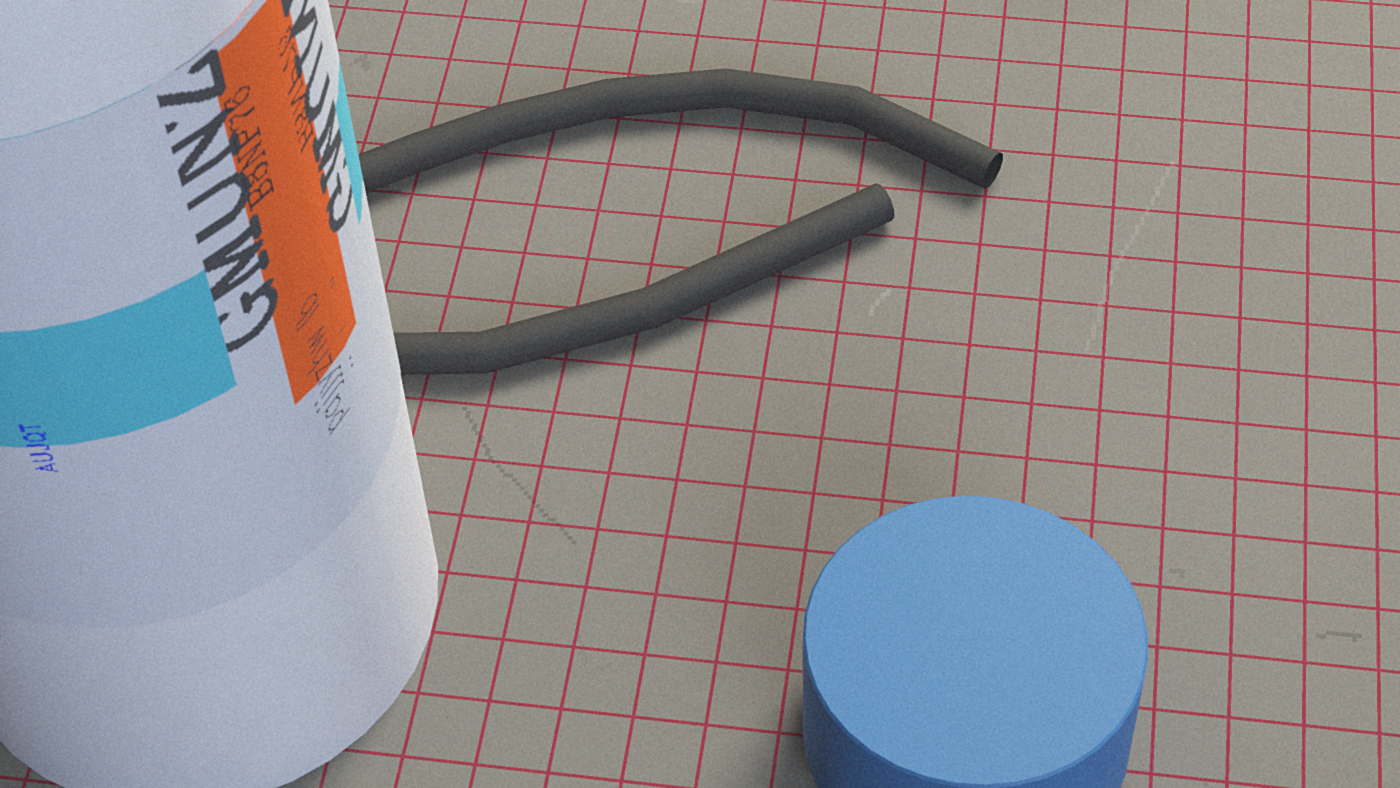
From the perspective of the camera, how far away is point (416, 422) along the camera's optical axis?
34.9cm

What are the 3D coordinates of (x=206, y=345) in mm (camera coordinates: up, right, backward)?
(5, -47, -255)

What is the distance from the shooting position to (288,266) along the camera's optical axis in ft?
0.846

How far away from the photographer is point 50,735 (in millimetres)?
306

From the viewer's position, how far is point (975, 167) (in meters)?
0.368

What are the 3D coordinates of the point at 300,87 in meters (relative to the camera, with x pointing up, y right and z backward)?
(0.029, -0.037, -0.248)

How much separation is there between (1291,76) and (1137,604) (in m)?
0.111

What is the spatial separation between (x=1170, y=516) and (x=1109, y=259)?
0.141ft

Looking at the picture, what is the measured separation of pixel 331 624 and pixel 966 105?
0.433ft

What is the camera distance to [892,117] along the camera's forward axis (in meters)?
0.373

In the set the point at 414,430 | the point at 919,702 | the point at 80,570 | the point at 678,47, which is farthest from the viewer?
the point at 678,47

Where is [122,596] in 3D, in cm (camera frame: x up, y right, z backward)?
(-2.1, -6.1, -27.9)

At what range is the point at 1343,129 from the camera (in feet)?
1.233

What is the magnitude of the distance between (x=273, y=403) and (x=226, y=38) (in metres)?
0.048

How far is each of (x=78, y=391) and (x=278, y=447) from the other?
2.7 centimetres

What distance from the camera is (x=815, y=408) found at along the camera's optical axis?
0.349m

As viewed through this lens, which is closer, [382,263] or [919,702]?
[919,702]

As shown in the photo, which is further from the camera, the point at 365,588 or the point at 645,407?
the point at 645,407

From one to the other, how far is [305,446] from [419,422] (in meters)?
0.073

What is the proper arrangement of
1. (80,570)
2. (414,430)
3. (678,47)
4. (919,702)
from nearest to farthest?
(80,570) → (919,702) → (414,430) → (678,47)

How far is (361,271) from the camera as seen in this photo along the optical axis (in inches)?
10.89

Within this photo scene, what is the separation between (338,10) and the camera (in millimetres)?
397
